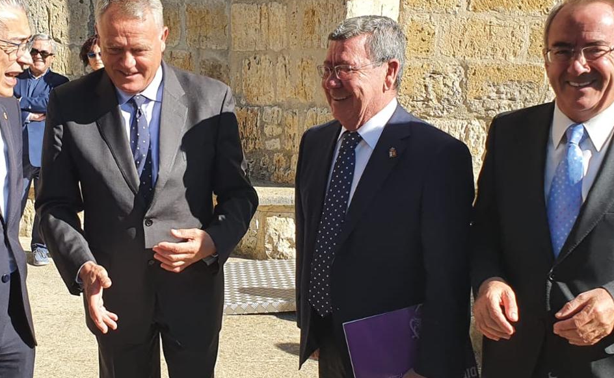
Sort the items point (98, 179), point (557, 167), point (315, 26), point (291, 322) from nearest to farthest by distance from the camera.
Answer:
point (557, 167), point (98, 179), point (291, 322), point (315, 26)

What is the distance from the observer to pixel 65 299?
5358 millimetres

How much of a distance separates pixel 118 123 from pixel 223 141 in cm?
40

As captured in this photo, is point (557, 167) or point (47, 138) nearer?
point (557, 167)

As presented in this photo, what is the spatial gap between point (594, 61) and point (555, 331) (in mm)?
759

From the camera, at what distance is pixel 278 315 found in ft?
17.1

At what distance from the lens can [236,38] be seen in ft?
22.6

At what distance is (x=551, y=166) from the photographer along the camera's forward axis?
2.24 m

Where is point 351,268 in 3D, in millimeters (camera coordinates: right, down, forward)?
(143, 257, 2389)

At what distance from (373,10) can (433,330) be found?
4.35 meters

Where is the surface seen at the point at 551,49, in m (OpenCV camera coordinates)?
(0.71, -0.41, 2.17)

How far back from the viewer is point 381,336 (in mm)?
2319

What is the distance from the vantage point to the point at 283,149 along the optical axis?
674 centimetres

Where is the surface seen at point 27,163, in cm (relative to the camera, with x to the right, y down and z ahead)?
(-226, -21, 587)

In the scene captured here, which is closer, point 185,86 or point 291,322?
point 185,86

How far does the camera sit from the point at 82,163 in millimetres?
2628

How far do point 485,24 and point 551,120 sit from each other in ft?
13.6

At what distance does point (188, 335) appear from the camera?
269 cm

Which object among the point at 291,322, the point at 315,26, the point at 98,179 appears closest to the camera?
the point at 98,179

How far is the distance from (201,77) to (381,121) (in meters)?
0.80

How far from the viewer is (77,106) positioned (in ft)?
8.76

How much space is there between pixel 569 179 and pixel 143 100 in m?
1.49
